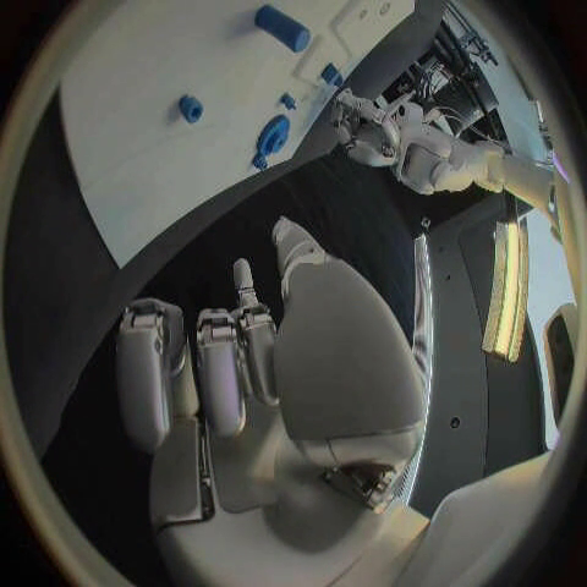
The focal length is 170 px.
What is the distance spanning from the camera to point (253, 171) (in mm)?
273

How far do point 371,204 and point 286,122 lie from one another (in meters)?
1.730

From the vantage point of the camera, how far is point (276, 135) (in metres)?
0.202

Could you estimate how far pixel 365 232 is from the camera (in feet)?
4.414

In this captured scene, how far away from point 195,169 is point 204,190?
0.154 ft

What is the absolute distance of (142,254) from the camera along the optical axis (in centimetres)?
17.0

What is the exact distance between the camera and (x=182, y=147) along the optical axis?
0.111 meters

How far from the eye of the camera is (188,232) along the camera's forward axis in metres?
0.258

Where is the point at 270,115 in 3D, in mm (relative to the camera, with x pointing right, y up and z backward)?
(-26, 195, -176)

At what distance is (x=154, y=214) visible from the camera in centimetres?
13.9

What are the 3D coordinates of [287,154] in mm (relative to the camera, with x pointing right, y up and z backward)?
(-4, 261, -338)

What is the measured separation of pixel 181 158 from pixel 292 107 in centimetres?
15.0

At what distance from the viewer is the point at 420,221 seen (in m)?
2.175

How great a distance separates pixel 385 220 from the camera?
1712 millimetres

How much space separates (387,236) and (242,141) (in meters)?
1.882

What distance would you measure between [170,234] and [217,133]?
14.4 centimetres

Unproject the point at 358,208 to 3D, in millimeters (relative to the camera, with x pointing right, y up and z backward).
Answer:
(645, 633, -1388)

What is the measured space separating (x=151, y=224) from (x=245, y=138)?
0.146 meters
